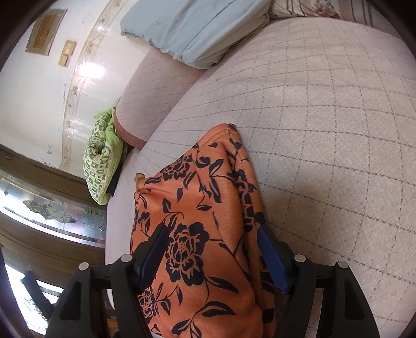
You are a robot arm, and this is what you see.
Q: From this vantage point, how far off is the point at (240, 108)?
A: Roughly 23.4 centimetres
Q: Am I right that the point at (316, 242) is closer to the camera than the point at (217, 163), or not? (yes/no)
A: Yes
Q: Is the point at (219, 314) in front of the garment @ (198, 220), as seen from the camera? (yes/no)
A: Yes
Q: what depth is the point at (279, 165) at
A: Roughly 15.8 centimetres
